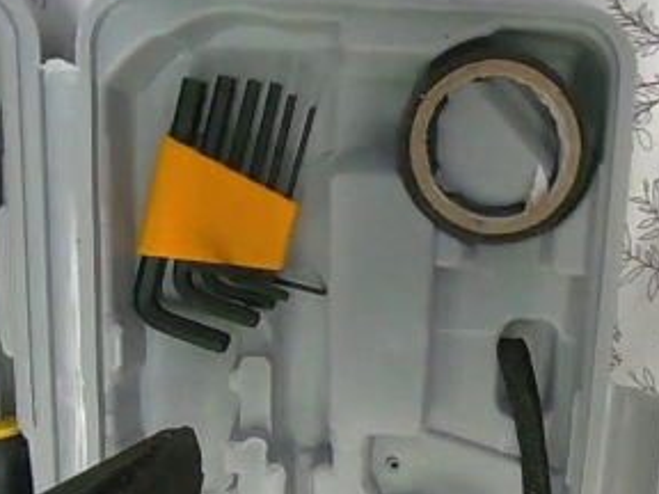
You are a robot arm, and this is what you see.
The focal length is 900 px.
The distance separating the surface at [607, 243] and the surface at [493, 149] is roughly 0.034 m.
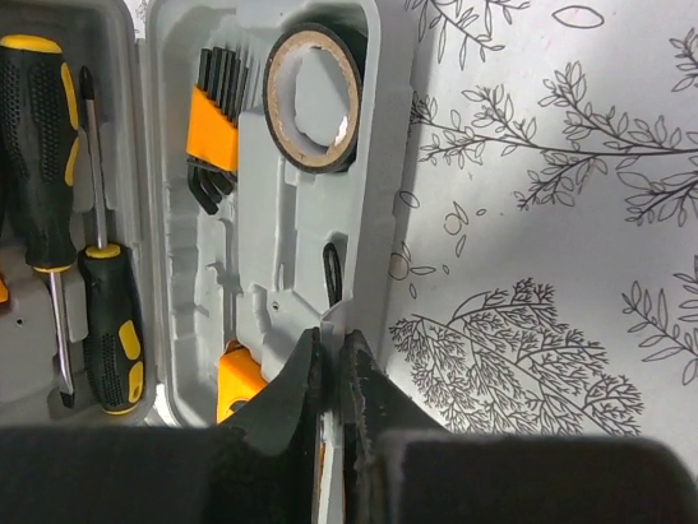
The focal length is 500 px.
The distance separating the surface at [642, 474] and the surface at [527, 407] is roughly 0.117 m.
